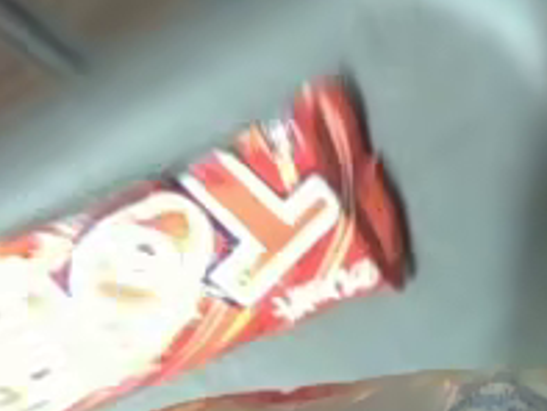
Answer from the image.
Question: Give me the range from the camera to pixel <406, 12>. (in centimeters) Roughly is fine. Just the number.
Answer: 23

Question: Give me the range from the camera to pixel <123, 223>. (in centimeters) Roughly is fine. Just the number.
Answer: 22

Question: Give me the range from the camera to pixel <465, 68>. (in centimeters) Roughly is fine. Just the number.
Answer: 23

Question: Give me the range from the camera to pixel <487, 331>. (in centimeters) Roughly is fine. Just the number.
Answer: 22

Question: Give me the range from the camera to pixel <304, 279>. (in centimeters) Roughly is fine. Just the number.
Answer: 21

